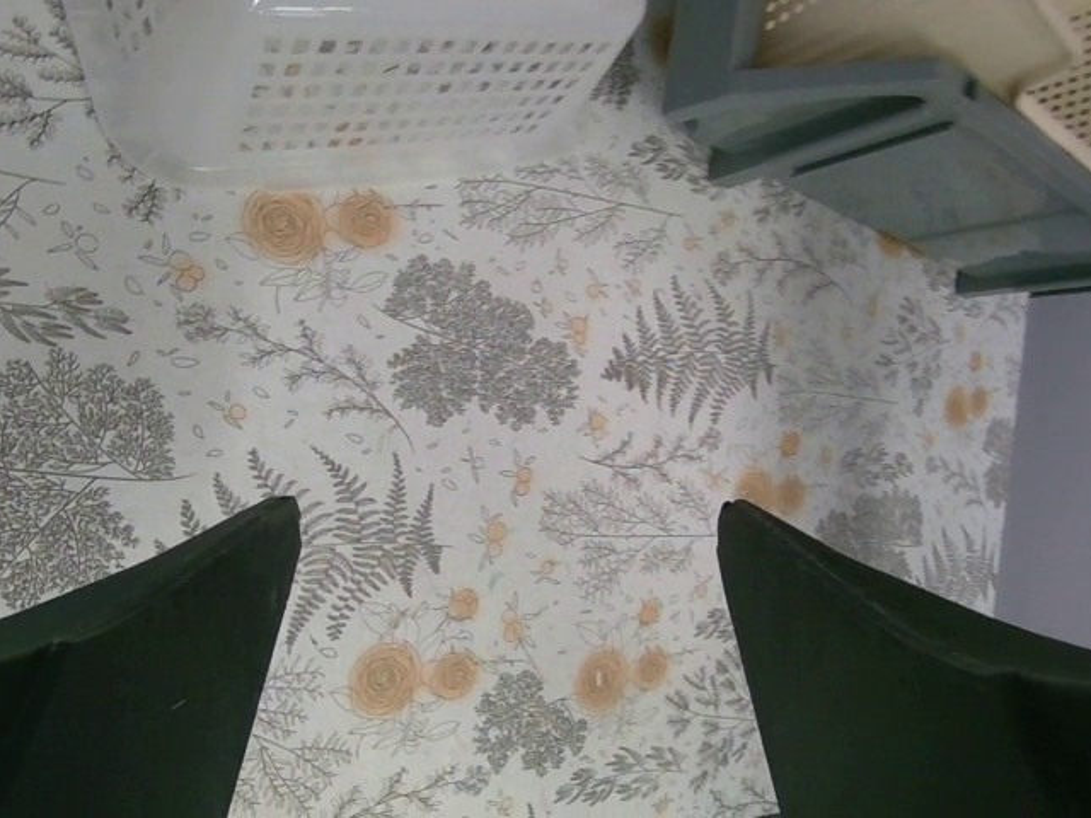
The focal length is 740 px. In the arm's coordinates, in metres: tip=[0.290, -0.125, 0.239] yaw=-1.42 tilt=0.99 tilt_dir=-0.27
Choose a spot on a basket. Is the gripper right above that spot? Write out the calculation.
Basket: at (278, 94)
Going straight down, the gripper lands at: (255, 451)
Gap right in the image ≈ -0.005 m (as if seen from straight overhead; perspective puts the point's pixel right of the landing spot)
Gap up in the image ≈ 0.144 m
Image right, in the arm's axes = (cos(yaw), sin(yaw)) = (cos(-1.42), sin(-1.42)) = (0.150, -0.989)
Image up, in the arm's axes = (-sin(yaw), cos(yaw)) = (0.989, 0.150)
Move = gap right * image right + gap up * image up = -0.005 * (0.150, -0.989) + 0.144 * (0.989, 0.150) = (0.142, 0.027) m
Goal = tip + move = (0.290, -0.125) + (0.142, 0.027) = (0.432, -0.098) m
Distance to move = sqrt(0.142^2 + 0.027^2) = 0.145 m
Lined up (within 0.02 m)? 0.145 >= 0.02, so no
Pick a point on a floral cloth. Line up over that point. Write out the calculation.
Floral cloth: at (544, 353)
Going straight down, the gripper lands at: (255, 451)
Gap right in the image ≈ 0.164 m
Gap up in the image ≈ 0.053 m
Image right, in the arm's axes = (cos(yaw), sin(yaw)) = (cos(-1.42), sin(-1.42)) = (0.150, -0.989)
Image up, in the arm's axes = (-sin(yaw), cos(yaw)) = (0.989, 0.150)
Move = gap right * image right + gap up * image up = 0.164 * (0.150, -0.989) + 0.053 * (0.989, 0.150) = (0.077, -0.154) m
Goal = tip + move = (0.290, -0.125) + (0.077, -0.154) = (0.367, -0.279) m
Distance to move = sqrt(0.077^2 + (-0.154)^2) = 0.172 m
Lined up already (within 0.02 m)? 0.172 >= 0.02, so no
